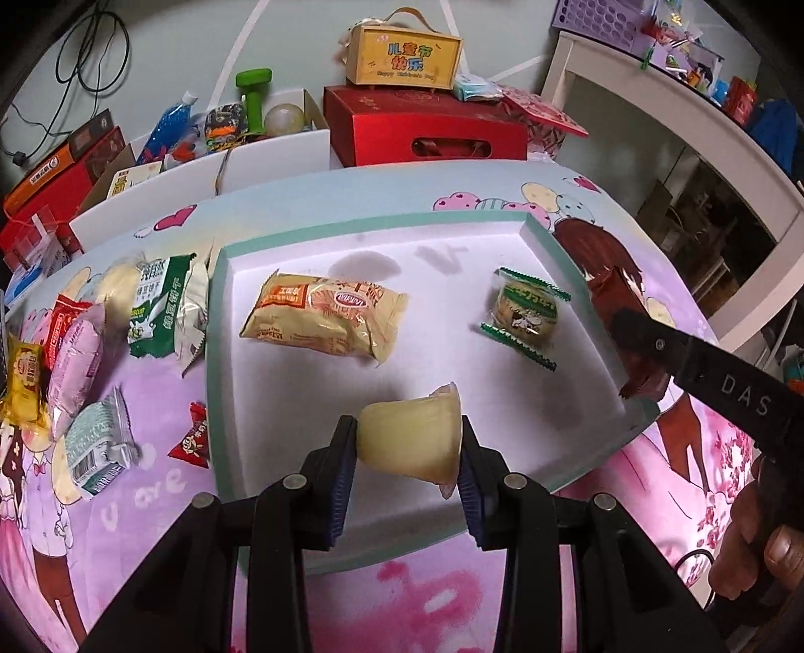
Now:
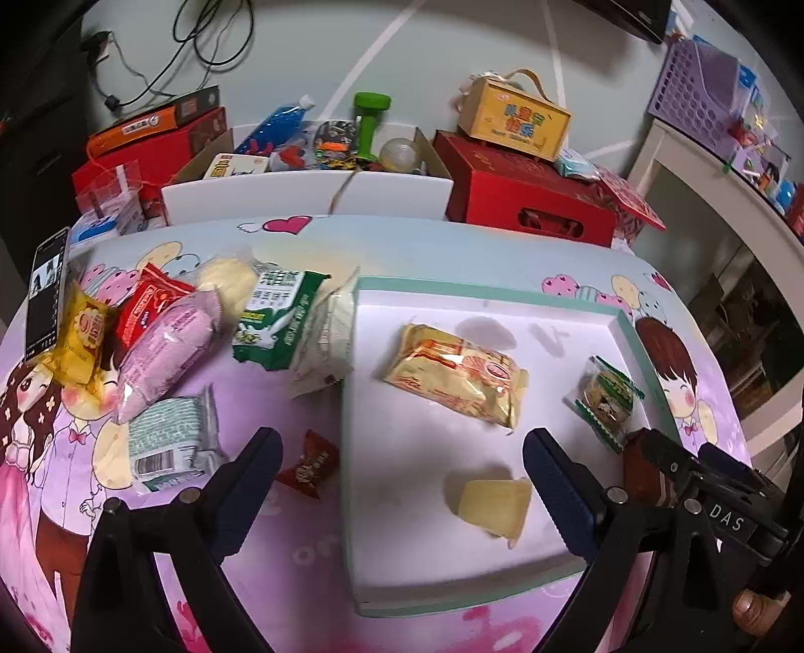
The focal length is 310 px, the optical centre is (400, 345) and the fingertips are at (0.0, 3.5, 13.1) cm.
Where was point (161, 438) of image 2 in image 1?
[84, 443]
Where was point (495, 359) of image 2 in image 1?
[348, 288]
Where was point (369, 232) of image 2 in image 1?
[248, 202]
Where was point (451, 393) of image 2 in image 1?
[310, 334]
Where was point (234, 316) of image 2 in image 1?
[128, 317]
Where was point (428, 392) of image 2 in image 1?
[292, 339]
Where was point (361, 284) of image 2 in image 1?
[225, 253]
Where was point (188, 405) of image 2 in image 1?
[98, 407]
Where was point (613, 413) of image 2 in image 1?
[533, 326]
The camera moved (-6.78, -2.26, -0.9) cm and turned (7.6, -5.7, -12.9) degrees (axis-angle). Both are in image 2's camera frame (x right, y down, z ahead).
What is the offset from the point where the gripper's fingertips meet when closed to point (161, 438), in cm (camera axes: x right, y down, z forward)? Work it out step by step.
Match in image 1: (84, 443)
Lens distortion: too large to triangulate
Depth ≈ 14.0 cm
Right of the camera ≈ -14.6 cm
Down from the camera ≈ 5.6 cm
Offset = (right, down, depth) − fingertips = (-14.6, 5.6, 14.0) − (0.0, 3.5, 13.1) = (-14.6, 2.1, 0.9) cm
Is that point where the fingertips would close? no
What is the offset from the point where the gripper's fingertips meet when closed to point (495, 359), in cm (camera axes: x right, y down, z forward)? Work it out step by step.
Match in image 1: (348, 288)
Lens distortion: small
With the camera's turn undone = (348, 288) rotated by (-7.6, 5.7, 12.9) degrees = (389, 323)
Parallax in x = 389 − 495 = -106 px
Pixels from centre = 389 − 400 = -11 px
Depth = (focal length × move right − pixels from centre × move ahead) / parallax = (310 × (-6.78) − (-11) × (-0.9)) / (-106) = (-2101.8 − 9.9) / (-106) = -2111.7 / (-106) = 19.9 cm
Right of the camera ≈ 6.3 cm
Down from the camera ≈ 0.9 cm
Offset = (right, down, depth) − fingertips = (6.3, 0.9, 19.9) − (0.0, 3.5, 13.1) = (6.3, -2.6, 6.8) cm
Is that point where the fingertips would close? no
